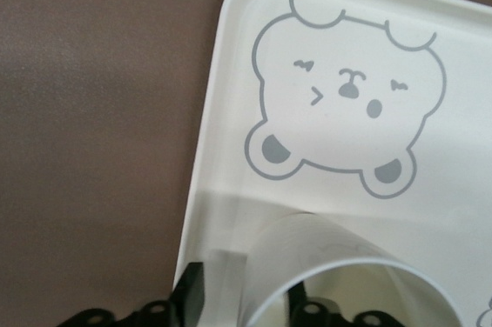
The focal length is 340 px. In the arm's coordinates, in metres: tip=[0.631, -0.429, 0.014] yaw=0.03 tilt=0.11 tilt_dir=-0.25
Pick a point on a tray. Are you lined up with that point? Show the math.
Tray: pixel (471, 128)
Where the gripper would land: (242, 293)
Error right in the picture ≈ 0.128 m
Error up in the picture ≈ 0.078 m
Picture right, in the arm's axes = (cos(yaw), sin(yaw)) = (cos(0.03), sin(0.03)) = (1.000, 0.030)
Picture up, in the arm's axes = (-sin(yaw), cos(yaw)) = (-0.030, 1.000)
Move = error right × picture right + error up × picture up = 0.128 × (1.000, 0.030) + 0.078 × (-0.030, 1.000) = (0.126, 0.082) m
Target = tip + move = (0.631, -0.429) + (0.126, 0.082) = (0.757, -0.347) m
Length of the move = √(0.126² + 0.082²) = 0.150 m
Lined up (within 0.02 m)? 0.150 ≥ 0.02, so no
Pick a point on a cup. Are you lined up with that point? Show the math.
Cup: pixel (348, 250)
Where the gripper would land: (242, 293)
Error right in the picture ≈ 0.039 m
Error up in the picture ≈ 0.035 m
Picture right, in the arm's axes = (cos(yaw), sin(yaw)) = (cos(0.03), sin(0.03)) = (1.000, 0.030)
Picture up, in the arm's axes = (-sin(yaw), cos(yaw)) = (-0.030, 1.000)
Move = error right × picture right + error up × picture up = 0.039 × (1.000, 0.030) + 0.035 × (-0.030, 1.000) = (0.038, 0.036) m
Target = tip + move = (0.631, -0.429) + (0.038, 0.036) = (0.669, -0.393) m
Length of the move = √(0.038² + 0.036²) = 0.052 m
Lined up (within 0.02 m)? 0.052 ≥ 0.02, so no
